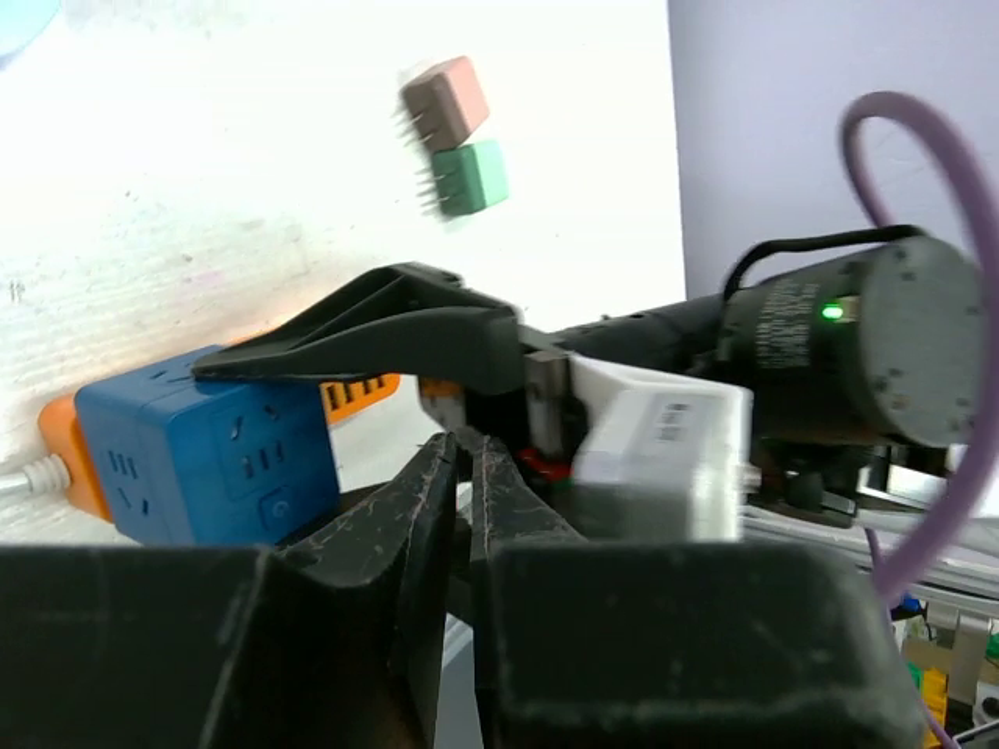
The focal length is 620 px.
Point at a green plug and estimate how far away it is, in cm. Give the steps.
Location: (470, 172)
Endpoints: (437, 186), (504, 171)
Size in the image = √((504 − 437)² + (186 − 171)²) = 69 px
Actual size ≈ 4.6 cm
Depth = focal length × actual size / size in the image = 620 × 4.6 / 69 = 41.3 cm
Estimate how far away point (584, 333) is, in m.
0.212
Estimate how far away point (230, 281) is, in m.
0.290
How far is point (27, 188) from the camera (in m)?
0.225
